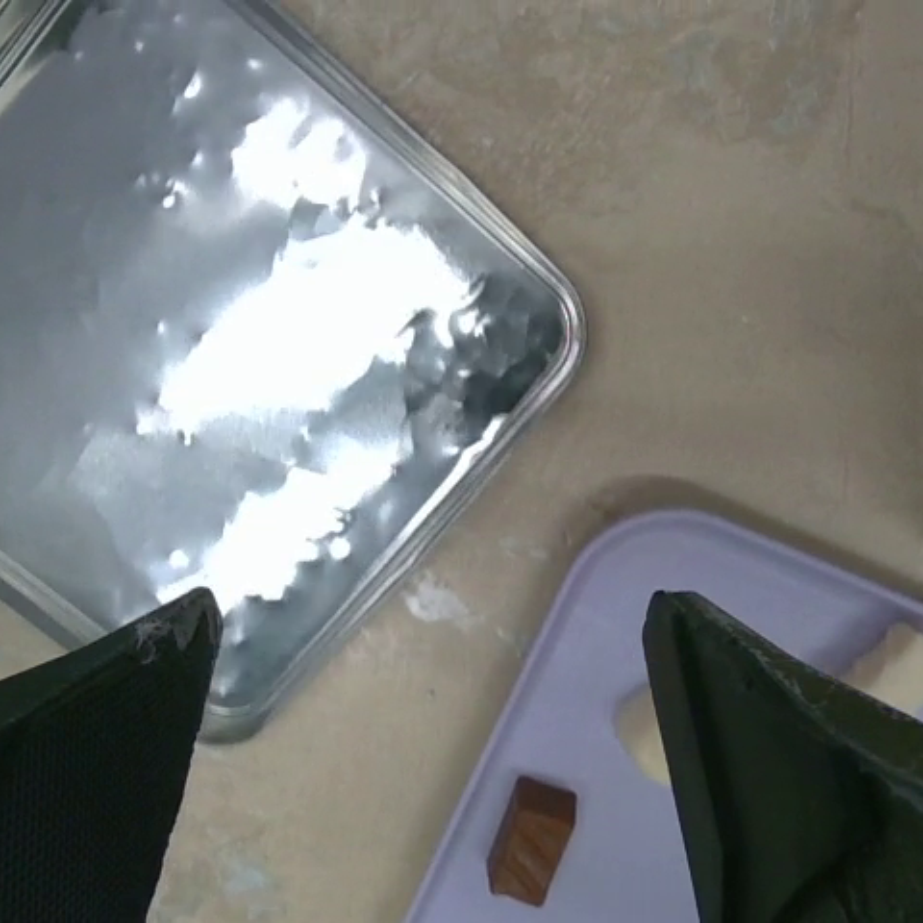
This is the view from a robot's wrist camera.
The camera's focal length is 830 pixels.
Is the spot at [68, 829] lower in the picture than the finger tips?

yes

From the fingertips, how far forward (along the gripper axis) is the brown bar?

0.01 metres

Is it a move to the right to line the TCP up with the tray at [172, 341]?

no

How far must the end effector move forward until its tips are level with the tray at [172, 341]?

0.12 metres

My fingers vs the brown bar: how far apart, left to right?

right: 0.02 metres

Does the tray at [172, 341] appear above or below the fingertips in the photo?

above

